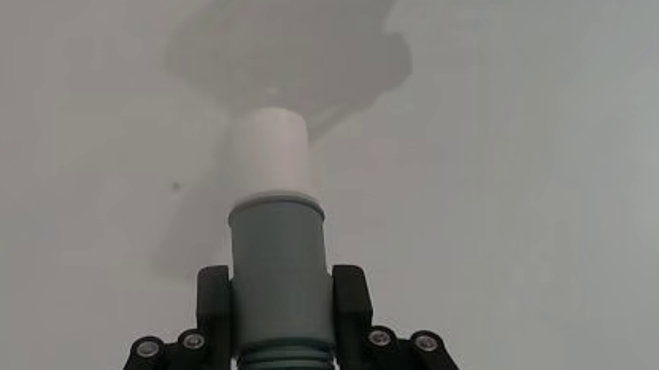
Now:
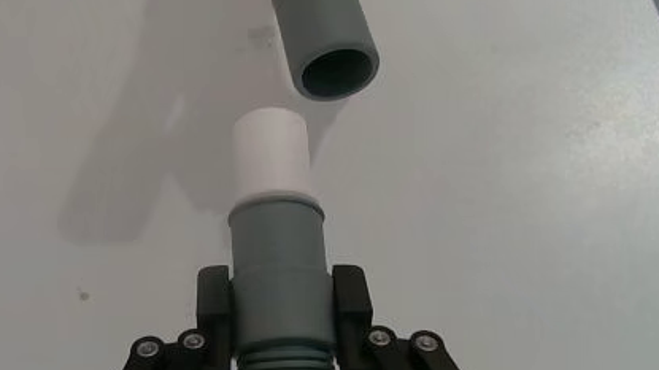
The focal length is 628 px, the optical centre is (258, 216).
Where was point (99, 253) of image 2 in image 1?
[208, 147]
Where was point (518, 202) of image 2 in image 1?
out of view
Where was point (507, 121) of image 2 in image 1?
out of view
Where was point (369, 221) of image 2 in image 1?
[517, 170]
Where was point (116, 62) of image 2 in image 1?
out of view
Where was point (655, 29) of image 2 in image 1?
out of view
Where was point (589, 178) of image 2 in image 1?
out of view
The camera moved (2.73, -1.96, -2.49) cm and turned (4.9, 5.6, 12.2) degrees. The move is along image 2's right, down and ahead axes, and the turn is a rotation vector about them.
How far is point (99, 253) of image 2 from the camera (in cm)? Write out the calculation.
Same point in image 1: (208, 147)
Lens distortion: small
Without the rotation = (208, 147) rotated by (-4.9, -5.6, -12.2) degrees = (138, 219)
Shift in x = 138 − 99 = 39 px
Pixels from centre = 138 − 258 = -120 px
Depth = (focal length × move right − pixels from centre × move ahead) ÷ shift = (628 × 2.73 − (-120) × (-2.49)) ÷ 39 = (1714.44 − 298.8) ÷ 39 = 1415.64 ÷ 39 = 36.3 cm
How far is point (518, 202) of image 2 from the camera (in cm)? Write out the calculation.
Same point in image 1: out of view, so can't triangulate
Estimated depth ≈ 29.9 cm
